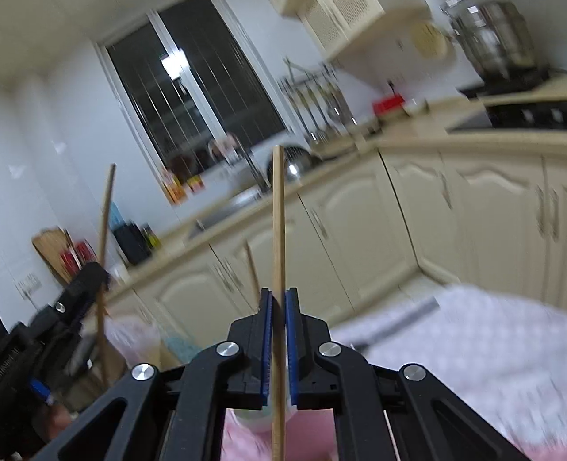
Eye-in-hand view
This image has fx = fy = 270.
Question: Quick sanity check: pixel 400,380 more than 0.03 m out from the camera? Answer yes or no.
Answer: yes

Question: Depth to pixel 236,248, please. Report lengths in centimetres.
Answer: 115.1 cm

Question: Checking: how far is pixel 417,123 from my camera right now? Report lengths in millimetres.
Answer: 1133 mm

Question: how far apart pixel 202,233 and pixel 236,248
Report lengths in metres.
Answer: 0.196 m

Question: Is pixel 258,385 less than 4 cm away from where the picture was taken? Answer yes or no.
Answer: no

